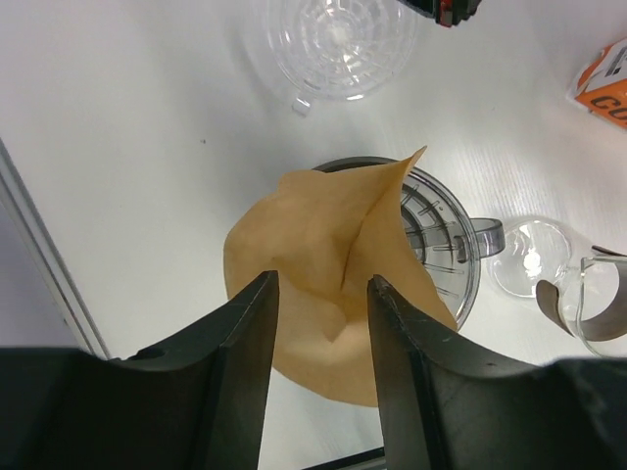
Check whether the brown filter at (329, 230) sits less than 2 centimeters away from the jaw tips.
No.
